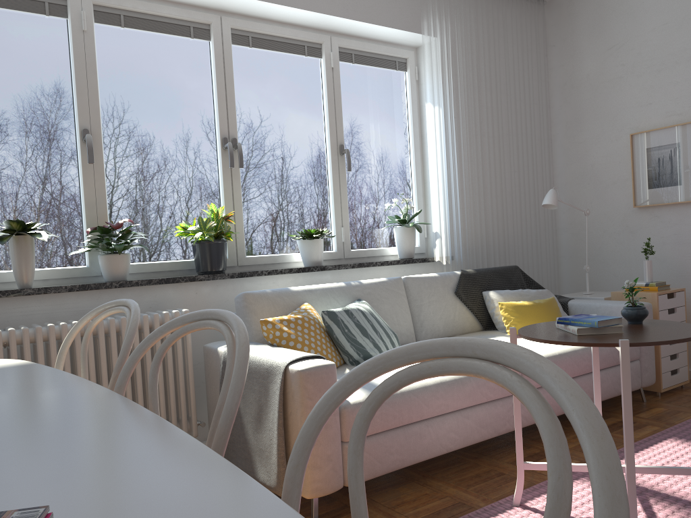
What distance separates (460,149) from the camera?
4132 mm

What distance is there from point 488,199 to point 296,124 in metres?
1.49

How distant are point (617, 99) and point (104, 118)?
11.5 feet

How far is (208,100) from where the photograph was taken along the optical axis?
345 cm

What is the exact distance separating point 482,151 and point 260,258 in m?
1.80

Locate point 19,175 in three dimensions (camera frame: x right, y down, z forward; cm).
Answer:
(-158, -46, 290)

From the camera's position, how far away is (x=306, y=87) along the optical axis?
12.5 ft

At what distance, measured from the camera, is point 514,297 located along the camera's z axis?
3.71 m

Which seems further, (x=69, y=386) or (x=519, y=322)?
(x=519, y=322)

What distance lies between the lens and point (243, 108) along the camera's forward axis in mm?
3575

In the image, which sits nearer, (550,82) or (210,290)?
(210,290)

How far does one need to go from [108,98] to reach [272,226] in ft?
3.76

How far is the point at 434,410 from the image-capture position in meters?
2.53

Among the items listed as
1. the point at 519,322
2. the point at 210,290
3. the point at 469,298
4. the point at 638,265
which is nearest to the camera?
the point at 210,290

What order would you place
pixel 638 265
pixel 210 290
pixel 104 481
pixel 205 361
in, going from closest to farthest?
pixel 104 481
pixel 205 361
pixel 210 290
pixel 638 265

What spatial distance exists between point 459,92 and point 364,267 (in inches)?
56.6

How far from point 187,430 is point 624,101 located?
3710mm

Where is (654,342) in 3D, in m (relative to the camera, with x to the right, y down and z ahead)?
(0.96, 0.23, 1.85)

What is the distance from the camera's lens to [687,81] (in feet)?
13.0

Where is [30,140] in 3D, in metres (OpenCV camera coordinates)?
(-1.54, -0.63, 2.92)

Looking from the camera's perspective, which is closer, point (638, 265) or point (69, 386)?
point (69, 386)

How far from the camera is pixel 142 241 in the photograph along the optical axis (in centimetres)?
323

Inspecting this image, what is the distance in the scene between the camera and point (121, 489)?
64 cm
